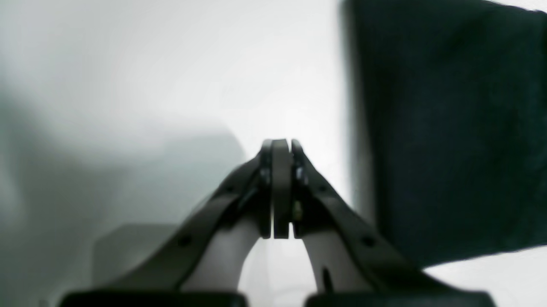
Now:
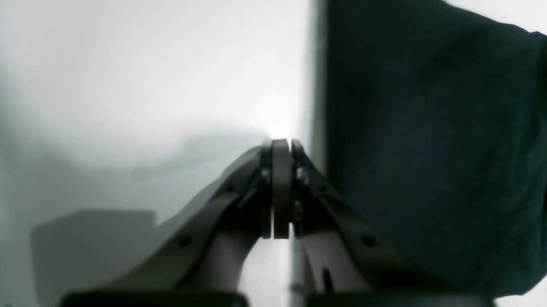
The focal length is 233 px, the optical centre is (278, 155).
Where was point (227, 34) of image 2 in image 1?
[291, 42]
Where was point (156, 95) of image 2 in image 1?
[243, 89]
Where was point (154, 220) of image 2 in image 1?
hidden
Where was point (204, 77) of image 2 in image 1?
[276, 75]
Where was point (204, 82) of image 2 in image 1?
[276, 78]
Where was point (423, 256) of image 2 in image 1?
[459, 219]
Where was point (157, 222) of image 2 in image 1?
hidden
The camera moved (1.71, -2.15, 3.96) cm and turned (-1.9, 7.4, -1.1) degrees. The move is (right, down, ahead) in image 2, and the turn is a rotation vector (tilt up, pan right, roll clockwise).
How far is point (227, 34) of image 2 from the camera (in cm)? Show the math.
In image 1: (291, 42)
Lens distortion: small
With the camera's turn undone = (291, 42) rotated by (1.9, -7.4, 1.1) degrees = (263, 32)
Shift in x = 263 - 227 = 36 px
Pixels from centre = 263 - 278 = -15 px
Depth = (focal length × move right - pixels from centre × move ahead) / shift = (233 × 1.71 - (-15) × 3.96) / 36 = (398.43 - (-59.4)) / 36 = 457.83 / 36 = 12.7 cm
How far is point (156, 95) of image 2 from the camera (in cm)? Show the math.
In image 1: (243, 89)
Lens distortion: small
With the camera's turn undone = (243, 89) rotated by (1.9, -7.4, 1.1) degrees = (212, 78)
Shift in x = 212 - 156 = 56 px
Pixels from centre = 212 - 278 = -66 px
Depth = (focal length × move right - pixels from centre × move ahead) / shift = (233 × 1.71 - (-66) × 3.96) / 56 = (398.43 - (-261.36)) / 56 = 659.79 / 56 = 11.8 cm
